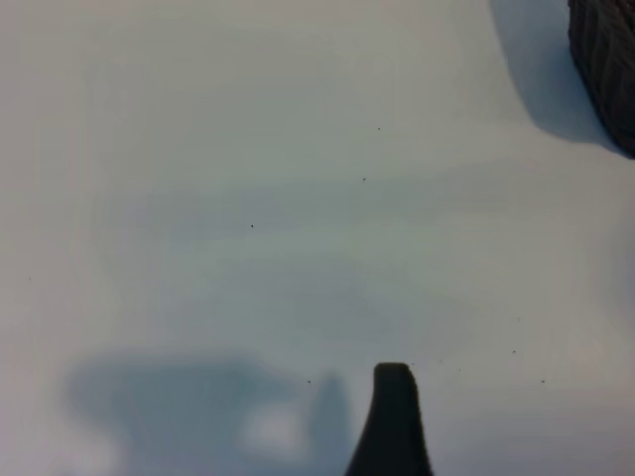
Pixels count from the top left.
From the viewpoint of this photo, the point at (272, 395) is 34 centimeters away.
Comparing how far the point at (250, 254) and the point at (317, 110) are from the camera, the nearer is the point at (250, 254).
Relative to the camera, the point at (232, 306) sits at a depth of 37 centimeters.
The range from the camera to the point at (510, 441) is 32 centimeters.
